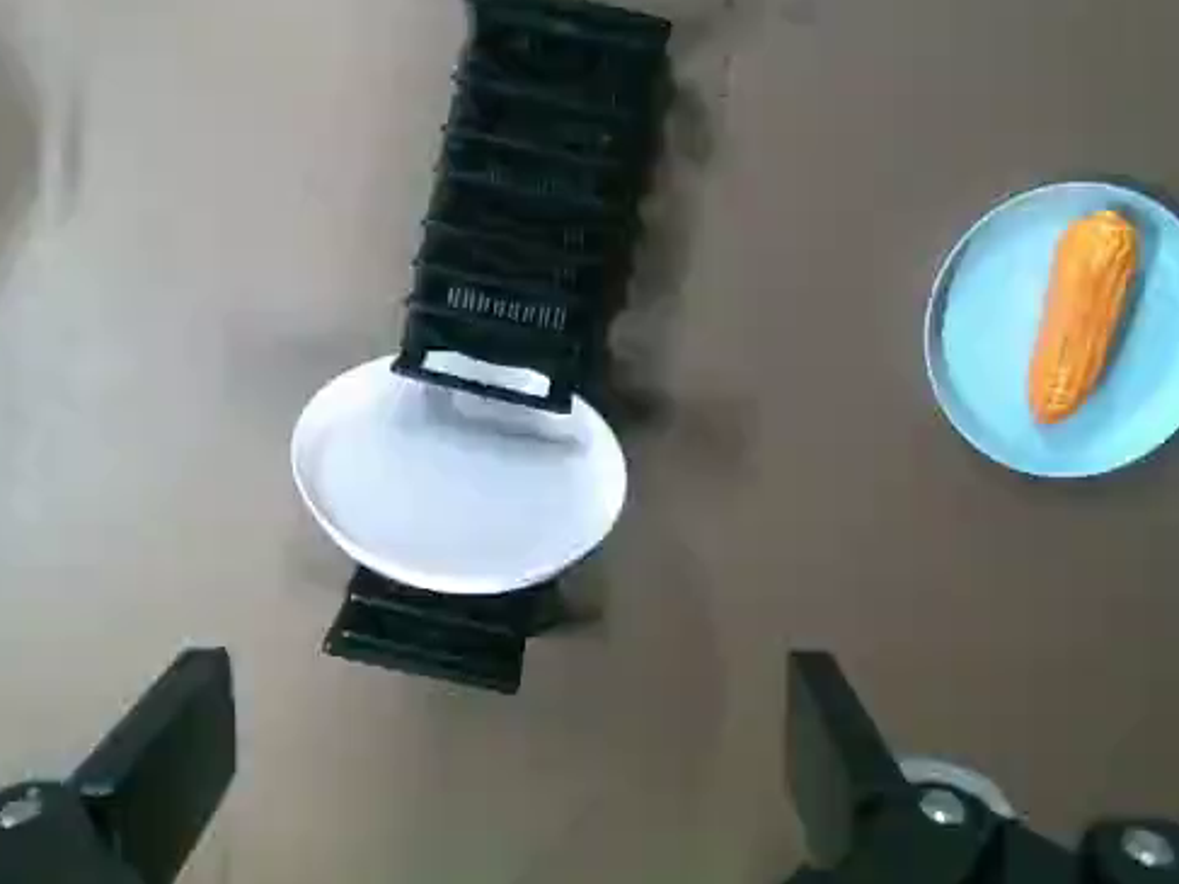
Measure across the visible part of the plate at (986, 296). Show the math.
Physical size ≈ 18.6 cm
Opposite edges: (1074, 182), (1074, 475)
Size in pixels = 475 - 182 = 293 px
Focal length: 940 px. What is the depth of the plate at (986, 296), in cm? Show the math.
Depth = focal length · physical size / size in pixels = 940 · 18.6 / 293 = 59.7 cm
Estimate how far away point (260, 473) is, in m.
0.619
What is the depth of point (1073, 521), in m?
0.612
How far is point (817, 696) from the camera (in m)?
0.122
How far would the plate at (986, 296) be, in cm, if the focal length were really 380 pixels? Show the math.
Depth = focal length · physical size / size in pixels = 380 · 18.6 / 293 = 24.1 cm
